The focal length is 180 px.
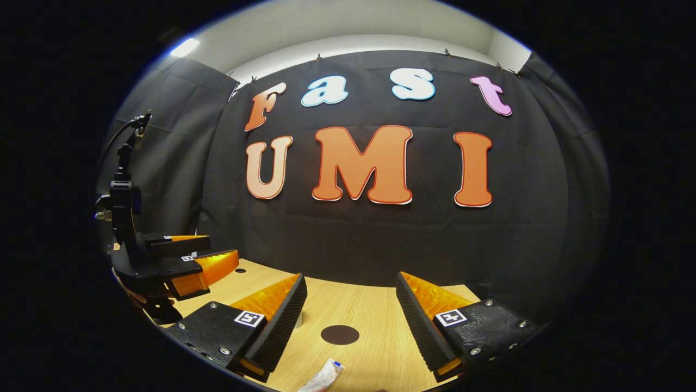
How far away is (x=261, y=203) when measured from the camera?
697mm

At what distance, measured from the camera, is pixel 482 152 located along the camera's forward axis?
1.498ft

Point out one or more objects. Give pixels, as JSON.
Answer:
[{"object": "toothpaste tube", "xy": [323, 377]}]

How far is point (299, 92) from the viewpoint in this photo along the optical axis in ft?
2.11

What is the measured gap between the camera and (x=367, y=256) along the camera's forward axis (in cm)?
58.8

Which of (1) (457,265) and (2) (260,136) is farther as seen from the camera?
(2) (260,136)

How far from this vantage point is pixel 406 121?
52.7cm

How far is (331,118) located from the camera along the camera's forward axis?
0.60 meters

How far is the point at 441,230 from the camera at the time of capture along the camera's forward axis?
51.7 centimetres

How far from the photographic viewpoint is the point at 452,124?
481 millimetres

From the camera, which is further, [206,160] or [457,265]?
[206,160]

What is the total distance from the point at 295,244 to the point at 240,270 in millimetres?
354

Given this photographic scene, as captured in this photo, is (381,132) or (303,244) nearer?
(381,132)

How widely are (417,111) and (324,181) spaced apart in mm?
454

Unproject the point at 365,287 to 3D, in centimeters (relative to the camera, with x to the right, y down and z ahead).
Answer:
(6.2, 38.7, 60.5)

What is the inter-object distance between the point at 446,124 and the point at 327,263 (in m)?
0.74

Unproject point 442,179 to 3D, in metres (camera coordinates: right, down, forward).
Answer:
(0.304, -0.080, 0.508)

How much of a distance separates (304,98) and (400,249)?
2.655ft
